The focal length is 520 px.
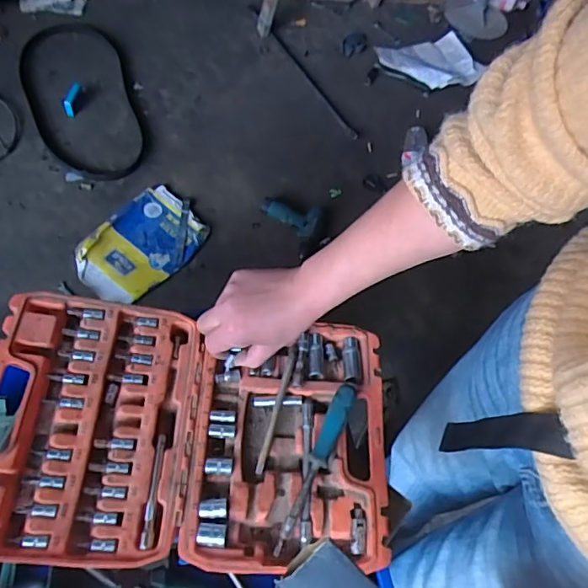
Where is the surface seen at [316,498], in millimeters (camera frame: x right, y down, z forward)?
(21, 192, 486)

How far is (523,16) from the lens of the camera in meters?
2.20

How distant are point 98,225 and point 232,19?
0.80 m

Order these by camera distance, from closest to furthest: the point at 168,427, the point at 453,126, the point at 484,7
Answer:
the point at 453,126 → the point at 168,427 → the point at 484,7

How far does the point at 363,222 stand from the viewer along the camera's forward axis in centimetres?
43.9

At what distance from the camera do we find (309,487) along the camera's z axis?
1.590 feet

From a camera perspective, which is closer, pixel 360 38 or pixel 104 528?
pixel 104 528

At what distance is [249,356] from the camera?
52.3cm

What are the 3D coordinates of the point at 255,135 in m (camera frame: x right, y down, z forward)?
(-0.113, -0.470, 1.531)

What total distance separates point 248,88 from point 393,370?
37.54 inches

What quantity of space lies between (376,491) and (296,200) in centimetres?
109.4

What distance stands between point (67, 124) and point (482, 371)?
4.187ft

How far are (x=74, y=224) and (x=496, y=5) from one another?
1.87m

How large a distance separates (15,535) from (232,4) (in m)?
1.62

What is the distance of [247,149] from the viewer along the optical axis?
150.6cm

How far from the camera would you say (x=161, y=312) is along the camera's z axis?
1.814ft

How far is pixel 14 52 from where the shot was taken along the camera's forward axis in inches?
56.21

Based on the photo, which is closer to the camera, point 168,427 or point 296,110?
point 168,427

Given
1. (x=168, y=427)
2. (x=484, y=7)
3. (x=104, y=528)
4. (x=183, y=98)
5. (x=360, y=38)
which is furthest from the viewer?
(x=484, y=7)

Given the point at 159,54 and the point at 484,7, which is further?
the point at 484,7

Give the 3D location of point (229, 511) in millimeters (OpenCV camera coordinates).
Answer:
(-59, 201, 477)

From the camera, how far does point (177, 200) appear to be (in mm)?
1387

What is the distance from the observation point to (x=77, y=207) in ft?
4.31
